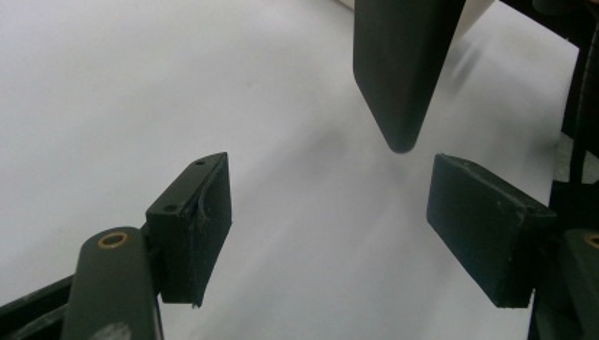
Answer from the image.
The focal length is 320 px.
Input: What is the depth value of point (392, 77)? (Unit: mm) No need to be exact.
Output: 158 millimetres
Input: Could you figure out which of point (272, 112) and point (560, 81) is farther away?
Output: point (560, 81)
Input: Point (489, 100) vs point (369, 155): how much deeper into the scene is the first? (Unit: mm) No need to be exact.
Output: 77 millimetres
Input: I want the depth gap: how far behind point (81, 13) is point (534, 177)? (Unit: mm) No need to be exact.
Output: 39 millimetres
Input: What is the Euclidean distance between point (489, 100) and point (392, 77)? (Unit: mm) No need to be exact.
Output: 215 millimetres
